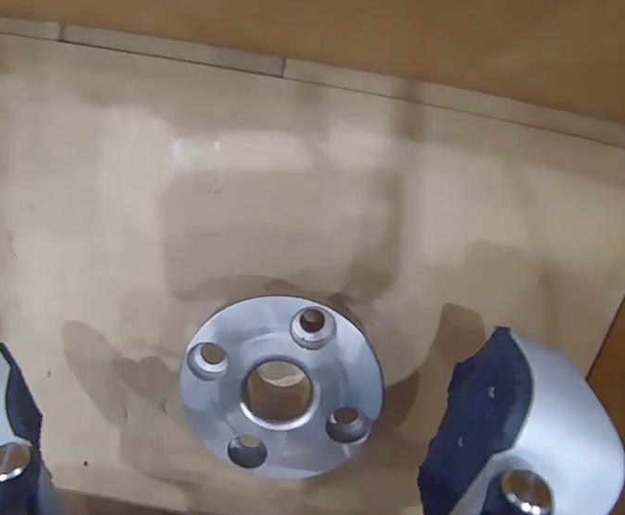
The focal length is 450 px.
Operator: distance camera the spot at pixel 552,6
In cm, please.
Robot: 7.3 cm.
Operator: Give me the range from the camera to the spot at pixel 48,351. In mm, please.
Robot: 135 mm.
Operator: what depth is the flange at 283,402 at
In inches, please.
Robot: 4.8 in.
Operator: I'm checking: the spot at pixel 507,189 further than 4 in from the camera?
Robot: Yep.
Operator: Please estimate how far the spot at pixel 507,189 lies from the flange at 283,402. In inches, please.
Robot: 3.3 in.
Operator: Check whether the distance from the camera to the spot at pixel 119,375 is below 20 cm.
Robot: Yep.
